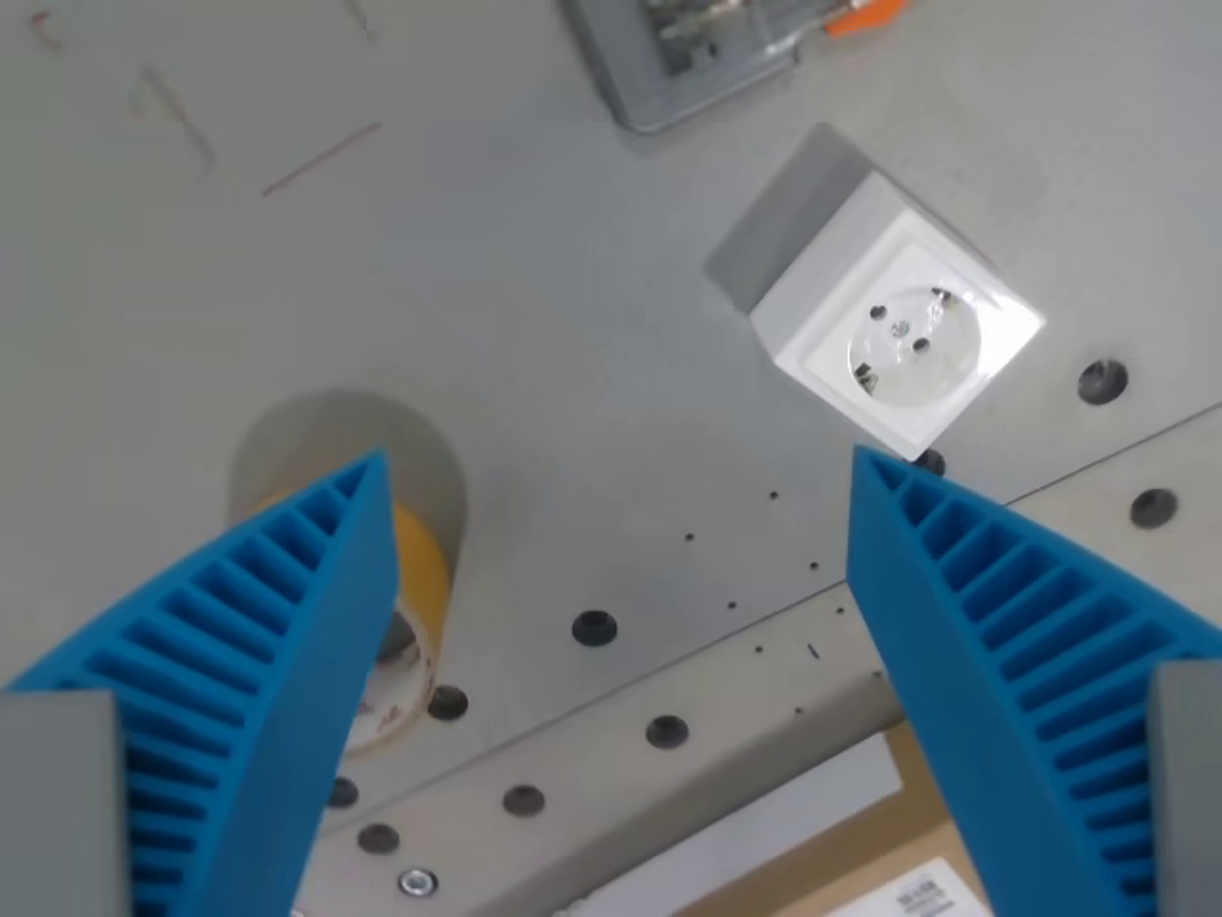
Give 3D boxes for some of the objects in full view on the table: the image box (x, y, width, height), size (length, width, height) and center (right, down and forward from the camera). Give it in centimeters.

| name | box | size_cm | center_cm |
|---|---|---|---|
| white power socket | [750, 172, 294, 286] | [6.3, 6.2, 5.1] | [9.0, -4.8, 37.9] |

